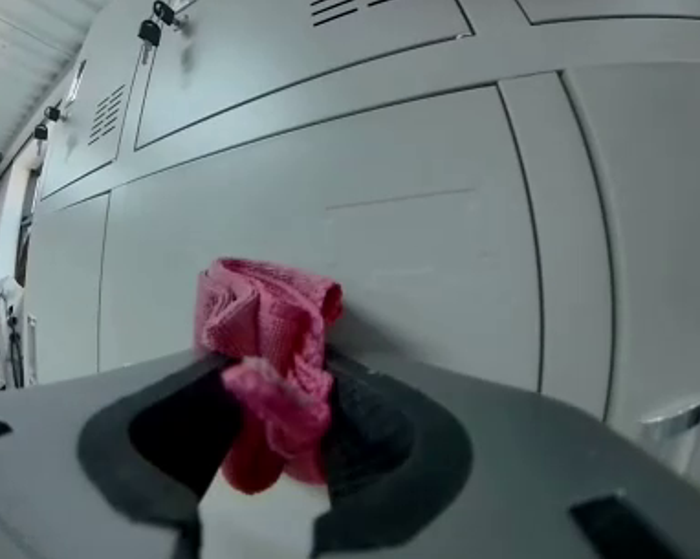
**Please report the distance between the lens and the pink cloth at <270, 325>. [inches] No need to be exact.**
Estimated at 4 inches.

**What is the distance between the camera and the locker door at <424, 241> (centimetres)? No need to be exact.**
Close to 11 centimetres.

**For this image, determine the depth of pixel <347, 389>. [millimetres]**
Pixel <347, 389> sits about 93 millimetres away.

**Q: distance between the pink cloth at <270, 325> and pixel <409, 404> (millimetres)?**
It's about 50 millimetres.

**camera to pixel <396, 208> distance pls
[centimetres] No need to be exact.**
I'd estimate 12 centimetres.

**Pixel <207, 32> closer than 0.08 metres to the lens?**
No

